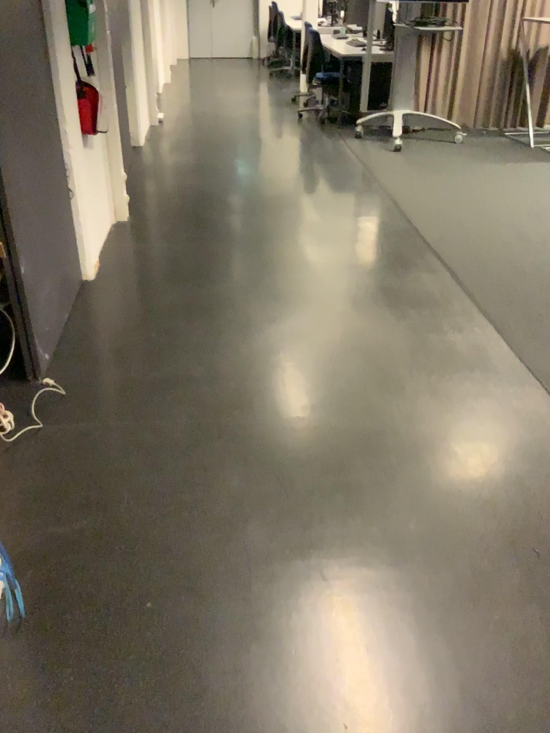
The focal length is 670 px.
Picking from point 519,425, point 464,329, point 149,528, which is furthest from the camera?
point 464,329

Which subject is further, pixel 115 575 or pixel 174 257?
pixel 174 257

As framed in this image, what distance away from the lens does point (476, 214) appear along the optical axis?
15.4ft

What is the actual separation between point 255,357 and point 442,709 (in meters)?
1.67

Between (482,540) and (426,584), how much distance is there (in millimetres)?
255

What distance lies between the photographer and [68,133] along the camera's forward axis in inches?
128

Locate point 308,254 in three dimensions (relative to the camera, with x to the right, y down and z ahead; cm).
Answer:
(20, -67, 398)

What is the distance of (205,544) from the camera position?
194cm

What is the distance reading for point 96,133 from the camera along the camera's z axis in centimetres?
386

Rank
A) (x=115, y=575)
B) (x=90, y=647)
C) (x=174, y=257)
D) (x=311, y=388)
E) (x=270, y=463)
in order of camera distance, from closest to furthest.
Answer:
(x=90, y=647), (x=115, y=575), (x=270, y=463), (x=311, y=388), (x=174, y=257)

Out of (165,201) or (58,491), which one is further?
(165,201)

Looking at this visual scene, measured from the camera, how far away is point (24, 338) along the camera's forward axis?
97.0 inches

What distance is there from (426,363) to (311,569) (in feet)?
4.19

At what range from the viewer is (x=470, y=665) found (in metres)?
1.61

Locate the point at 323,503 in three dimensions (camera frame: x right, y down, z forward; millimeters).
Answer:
(154, 432, 2100)

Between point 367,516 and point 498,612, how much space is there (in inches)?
18.3

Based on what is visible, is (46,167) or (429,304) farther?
(429,304)

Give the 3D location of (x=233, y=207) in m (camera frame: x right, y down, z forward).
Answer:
(-0.30, -1.14, 4.78)

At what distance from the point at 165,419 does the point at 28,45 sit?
62.4 inches

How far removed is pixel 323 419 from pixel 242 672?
1.08 m

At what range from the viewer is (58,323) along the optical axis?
292 centimetres

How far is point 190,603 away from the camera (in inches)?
69.2

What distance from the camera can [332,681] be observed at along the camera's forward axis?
5.14 feet
